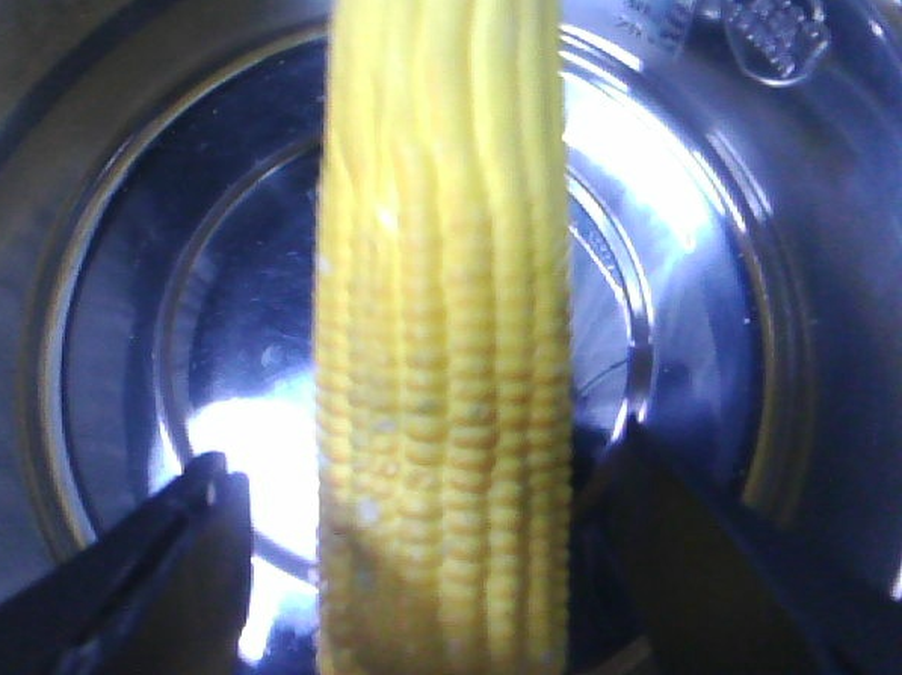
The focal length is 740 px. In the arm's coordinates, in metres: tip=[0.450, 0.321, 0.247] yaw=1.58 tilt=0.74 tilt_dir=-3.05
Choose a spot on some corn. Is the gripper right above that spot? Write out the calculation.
Corn: pixel (443, 343)
Where the gripper would land: (432, 499)
Gap right in the picture ≈ 0.003 m
Gap up in the picture ≈ 0.021 m
Picture right, in the arm's axes = (cos(yaw), sin(yaw)) = (cos(1.58), sin(1.58)) = (-0.009, 1.000)
Picture up, in the arm's axes = (-sin(yaw), cos(yaw)) = (-1.000, -0.009)
Move = gap right × picture right + gap up × picture up = 0.003 × (-0.009, 1.000) + 0.021 × (-1.000, -0.009) = (-0.021, 0.003) m
Target = tip + move = (0.450, 0.321) + (-0.021, 0.003) = (0.429, 0.324) m
Distance to move = √((-0.021)² + 0.003²) = 0.021 m
Lined up (within 0.02 m)? 0.021 ≥ 0.02, so no
